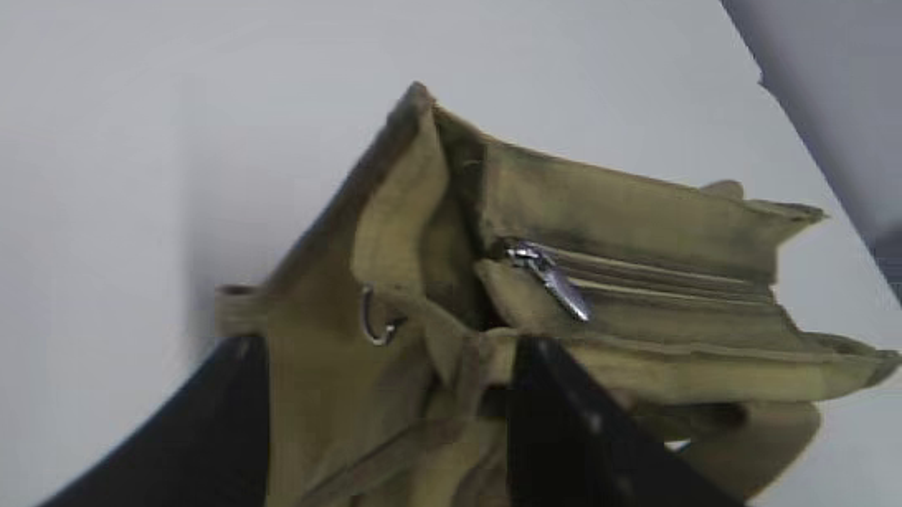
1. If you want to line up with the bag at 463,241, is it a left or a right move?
Right, I think.
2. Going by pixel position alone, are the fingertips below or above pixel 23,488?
In the photo, the fingertips are above pixel 23,488.
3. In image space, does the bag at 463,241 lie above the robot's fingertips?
Yes.
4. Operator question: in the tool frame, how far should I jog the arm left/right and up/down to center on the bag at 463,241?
It's 2.8 cm to the right and 4.7 cm down in the gripper's frame.
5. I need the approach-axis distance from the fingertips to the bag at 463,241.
Roughly 15.9 cm ahead of the tips.
